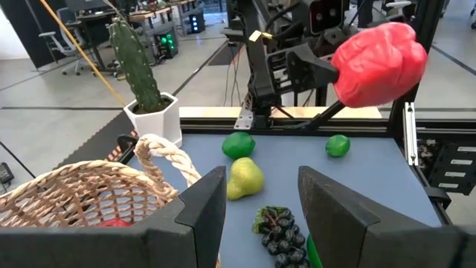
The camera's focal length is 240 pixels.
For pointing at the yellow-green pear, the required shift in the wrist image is down.
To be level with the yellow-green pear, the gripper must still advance 34 centimetres.
